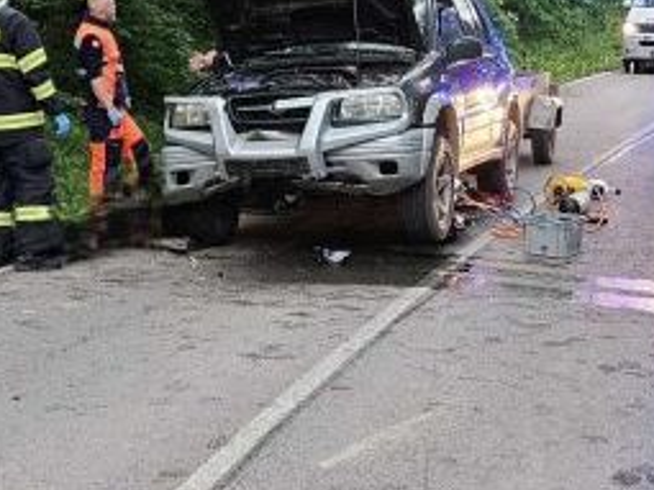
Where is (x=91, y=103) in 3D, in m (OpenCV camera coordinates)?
(-1.83, -1.10, 10.25)

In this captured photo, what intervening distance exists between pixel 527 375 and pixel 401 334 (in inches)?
35.9

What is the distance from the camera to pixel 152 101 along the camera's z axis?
536 inches

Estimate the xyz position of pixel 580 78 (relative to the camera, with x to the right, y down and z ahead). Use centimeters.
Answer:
(491, -322, 2496)

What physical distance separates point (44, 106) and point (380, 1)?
101 inches

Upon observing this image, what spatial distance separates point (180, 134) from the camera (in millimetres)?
8853

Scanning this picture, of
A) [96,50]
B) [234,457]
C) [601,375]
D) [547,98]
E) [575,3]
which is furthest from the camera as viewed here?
[575,3]

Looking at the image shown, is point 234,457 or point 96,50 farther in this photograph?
point 96,50

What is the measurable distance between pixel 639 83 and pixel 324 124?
657 inches

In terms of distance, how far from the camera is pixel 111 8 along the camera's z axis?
396 inches

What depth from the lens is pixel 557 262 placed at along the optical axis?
895 cm

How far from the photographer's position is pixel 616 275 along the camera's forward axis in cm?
866

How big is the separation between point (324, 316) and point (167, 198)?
90.6 inches

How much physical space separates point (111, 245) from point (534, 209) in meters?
3.28

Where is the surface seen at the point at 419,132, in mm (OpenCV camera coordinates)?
(609, -744, 8574)

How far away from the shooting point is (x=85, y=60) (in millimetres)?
10068

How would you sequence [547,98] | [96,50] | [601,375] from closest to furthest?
[601,375] → [96,50] → [547,98]

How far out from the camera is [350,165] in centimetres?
845

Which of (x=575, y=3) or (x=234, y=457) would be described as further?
(x=575, y=3)

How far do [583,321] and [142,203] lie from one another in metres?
4.32

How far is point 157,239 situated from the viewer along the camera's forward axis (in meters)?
9.55

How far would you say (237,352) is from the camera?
660cm

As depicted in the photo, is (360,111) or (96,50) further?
(96,50)
